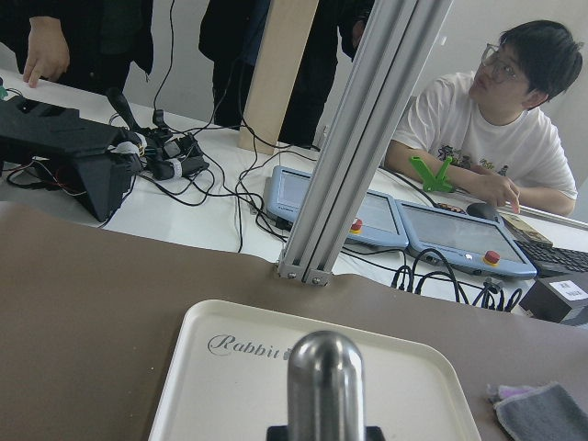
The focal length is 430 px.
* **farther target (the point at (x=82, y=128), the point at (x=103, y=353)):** The point at (x=82, y=128)
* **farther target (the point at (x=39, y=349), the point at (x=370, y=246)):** The point at (x=370, y=246)
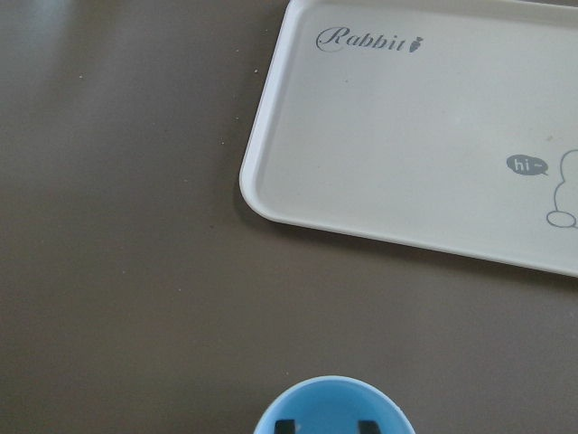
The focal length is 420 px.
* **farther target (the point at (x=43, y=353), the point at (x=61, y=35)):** The point at (x=61, y=35)
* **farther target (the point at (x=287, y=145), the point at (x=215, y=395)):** The point at (x=287, y=145)
